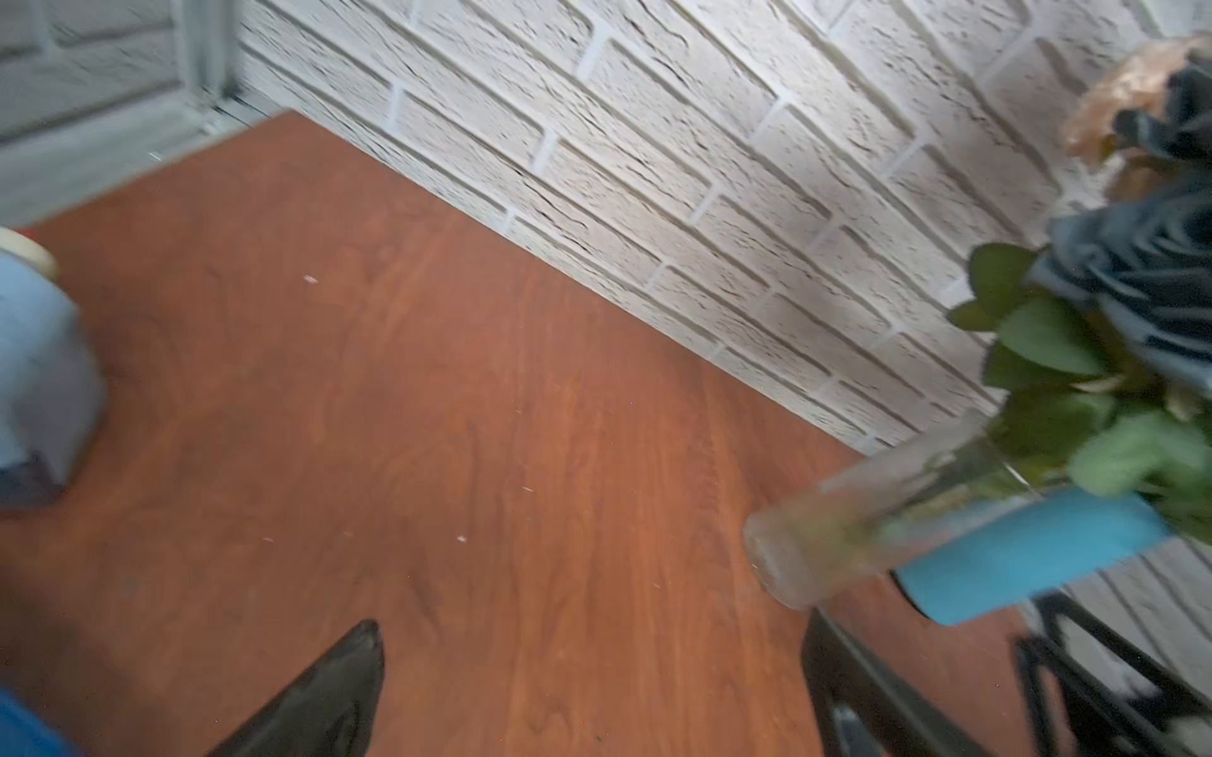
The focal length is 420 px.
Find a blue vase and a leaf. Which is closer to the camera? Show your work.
Blue vase: pixel (1070, 534), depth ~ 39.5 cm
Leaf: pixel (1045, 332), depth ~ 23.0 cm
Compare the depths: 23.0 < 39.5
Closer to the camera: leaf
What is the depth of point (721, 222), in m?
0.485
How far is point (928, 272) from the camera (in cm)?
50.3
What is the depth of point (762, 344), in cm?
58.5
